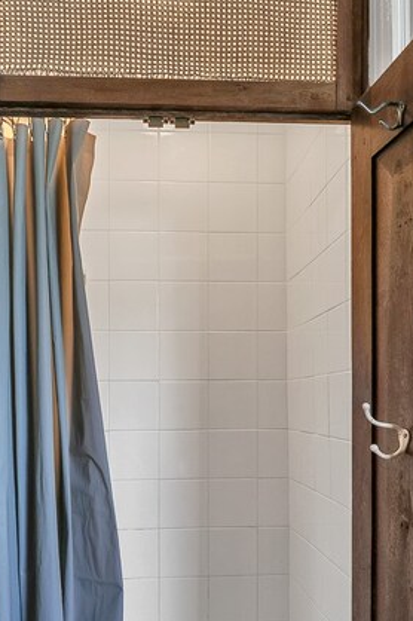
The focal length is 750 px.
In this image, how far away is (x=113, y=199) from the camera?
2.59 metres

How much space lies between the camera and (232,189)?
264cm

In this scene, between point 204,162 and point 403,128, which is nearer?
point 403,128

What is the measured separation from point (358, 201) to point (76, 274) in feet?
2.15

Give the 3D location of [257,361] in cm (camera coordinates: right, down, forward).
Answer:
(17, 18, 257)

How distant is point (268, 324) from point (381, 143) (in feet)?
4.03

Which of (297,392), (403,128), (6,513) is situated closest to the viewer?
(403,128)

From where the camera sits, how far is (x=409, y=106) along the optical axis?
127cm

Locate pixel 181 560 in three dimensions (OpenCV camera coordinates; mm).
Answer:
(-83, 850, 2443)

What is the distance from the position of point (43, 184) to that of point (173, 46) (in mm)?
422

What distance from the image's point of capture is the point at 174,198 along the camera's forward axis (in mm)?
2612

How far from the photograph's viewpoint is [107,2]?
160 centimetres

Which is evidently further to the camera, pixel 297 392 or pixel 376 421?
pixel 297 392

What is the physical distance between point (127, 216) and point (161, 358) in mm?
484

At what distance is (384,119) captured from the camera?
1.37 m

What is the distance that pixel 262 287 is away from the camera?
2599mm

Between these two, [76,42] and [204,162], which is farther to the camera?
[204,162]

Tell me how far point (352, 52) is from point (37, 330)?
87 cm

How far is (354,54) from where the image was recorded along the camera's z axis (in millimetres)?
1644

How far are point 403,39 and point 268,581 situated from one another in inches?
67.6

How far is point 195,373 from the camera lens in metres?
2.54

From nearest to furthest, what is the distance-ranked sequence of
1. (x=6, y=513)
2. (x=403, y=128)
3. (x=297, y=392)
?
(x=403, y=128) < (x=6, y=513) < (x=297, y=392)

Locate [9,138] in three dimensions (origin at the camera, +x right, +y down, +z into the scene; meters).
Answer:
(-0.46, -0.38, 1.83)
